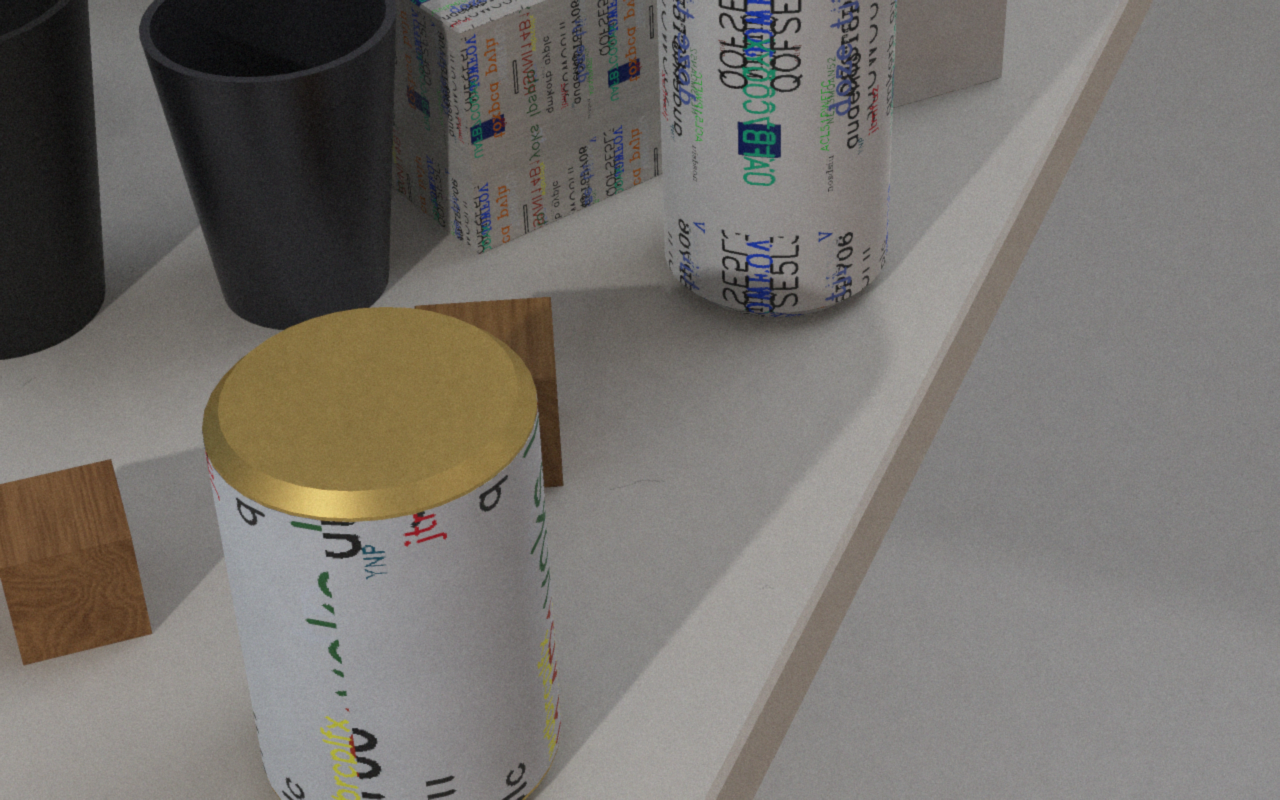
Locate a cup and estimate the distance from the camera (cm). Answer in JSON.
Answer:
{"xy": [283, 145], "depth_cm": 68.5}

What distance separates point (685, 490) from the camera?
2.196ft

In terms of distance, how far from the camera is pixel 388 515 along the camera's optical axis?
0.50 m

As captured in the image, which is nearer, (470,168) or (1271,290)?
(470,168)

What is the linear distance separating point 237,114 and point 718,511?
0.18 m

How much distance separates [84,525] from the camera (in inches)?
24.17

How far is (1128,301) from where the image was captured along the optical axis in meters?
2.34

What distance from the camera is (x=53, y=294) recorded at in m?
0.72

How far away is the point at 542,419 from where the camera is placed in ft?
2.15

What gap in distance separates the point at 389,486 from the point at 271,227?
8.71 inches

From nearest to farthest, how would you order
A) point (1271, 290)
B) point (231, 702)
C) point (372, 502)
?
point (372, 502) → point (231, 702) → point (1271, 290)

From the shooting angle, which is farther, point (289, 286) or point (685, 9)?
point (289, 286)

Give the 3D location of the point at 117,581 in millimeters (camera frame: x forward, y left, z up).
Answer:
(616, 134, -47)

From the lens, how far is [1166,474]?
2.14m

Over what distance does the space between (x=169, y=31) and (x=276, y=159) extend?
0.06 metres

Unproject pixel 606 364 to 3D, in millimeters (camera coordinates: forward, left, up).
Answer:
(717, 10, 11)

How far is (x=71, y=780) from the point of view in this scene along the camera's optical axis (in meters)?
0.59

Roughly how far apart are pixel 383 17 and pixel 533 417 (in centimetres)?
22.3
